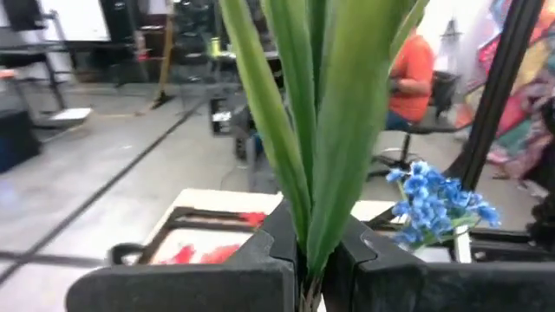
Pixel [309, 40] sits 6 cm from the camera.
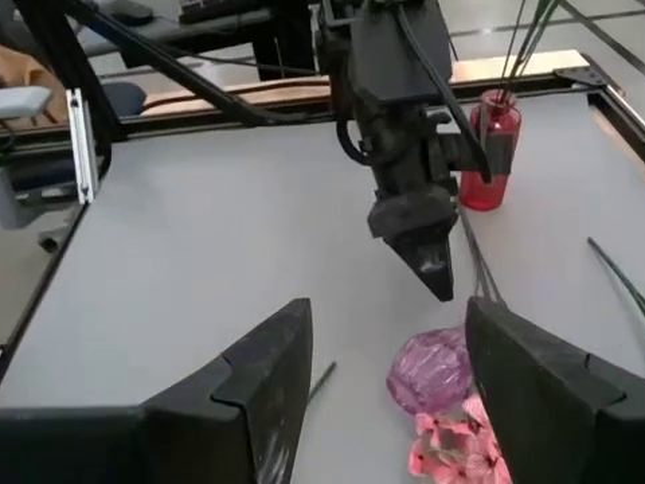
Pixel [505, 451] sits 8 cm from the camera.
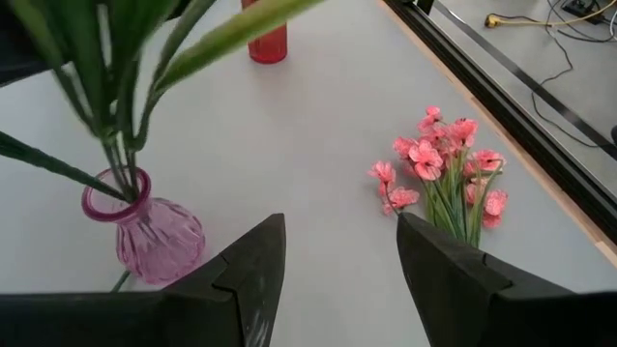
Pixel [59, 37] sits 10 cm from the camera.
